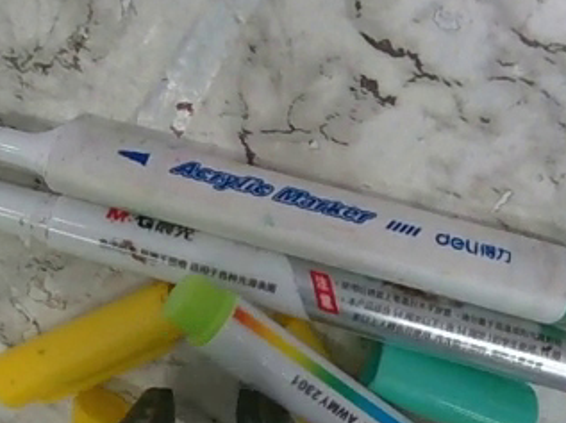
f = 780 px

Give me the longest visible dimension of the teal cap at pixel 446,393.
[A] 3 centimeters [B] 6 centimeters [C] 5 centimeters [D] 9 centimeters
[A]
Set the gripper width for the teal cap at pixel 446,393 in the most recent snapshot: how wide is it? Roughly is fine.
1 centimeter
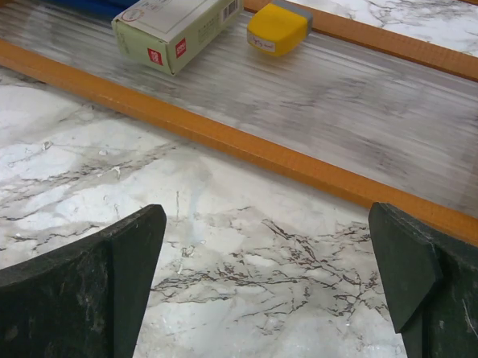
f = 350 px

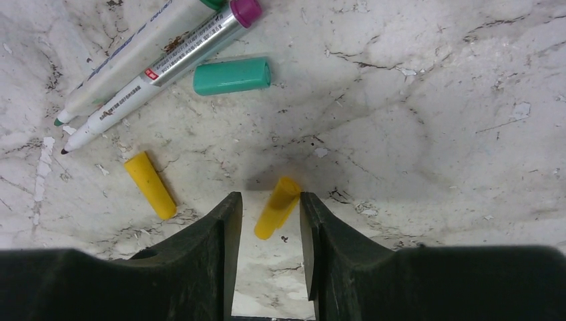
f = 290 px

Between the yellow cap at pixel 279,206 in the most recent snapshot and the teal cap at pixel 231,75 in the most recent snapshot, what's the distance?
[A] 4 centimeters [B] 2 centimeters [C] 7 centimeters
[C]
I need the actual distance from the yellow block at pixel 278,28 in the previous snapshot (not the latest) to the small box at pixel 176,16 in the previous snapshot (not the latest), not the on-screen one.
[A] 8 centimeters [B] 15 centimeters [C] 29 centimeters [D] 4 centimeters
[A]
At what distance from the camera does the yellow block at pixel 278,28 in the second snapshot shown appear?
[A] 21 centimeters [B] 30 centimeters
[B]
